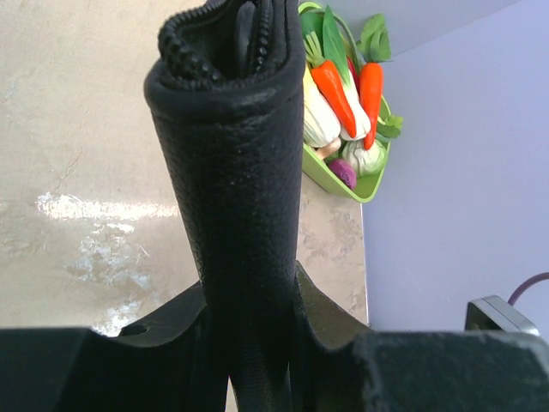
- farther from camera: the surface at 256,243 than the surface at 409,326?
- No
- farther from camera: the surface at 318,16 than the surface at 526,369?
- Yes
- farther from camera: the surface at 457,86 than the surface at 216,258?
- Yes
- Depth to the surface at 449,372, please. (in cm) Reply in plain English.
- The depth at the surface at 449,372 is 3.1 cm.
